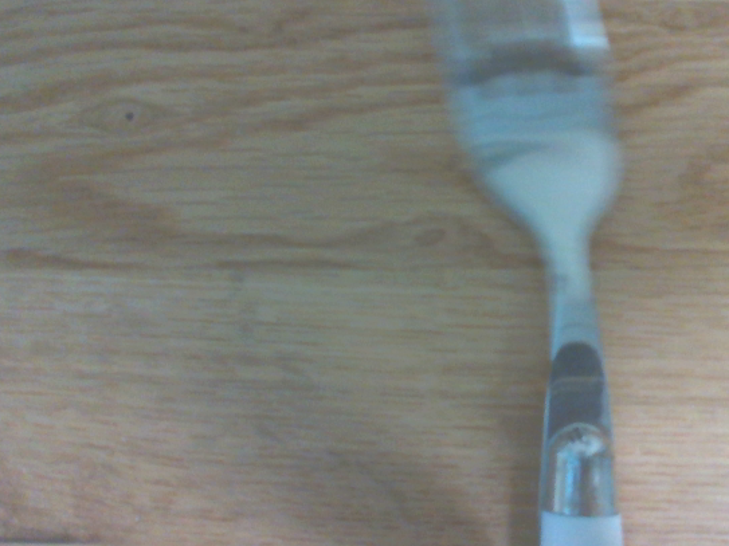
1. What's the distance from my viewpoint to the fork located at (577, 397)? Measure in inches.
5.7
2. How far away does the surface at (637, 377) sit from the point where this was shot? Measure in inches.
5.8
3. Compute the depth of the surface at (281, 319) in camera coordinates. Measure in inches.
6.0
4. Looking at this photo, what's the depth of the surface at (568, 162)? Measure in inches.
5.8
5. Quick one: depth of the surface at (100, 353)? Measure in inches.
6.1
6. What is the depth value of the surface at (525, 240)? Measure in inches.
5.9
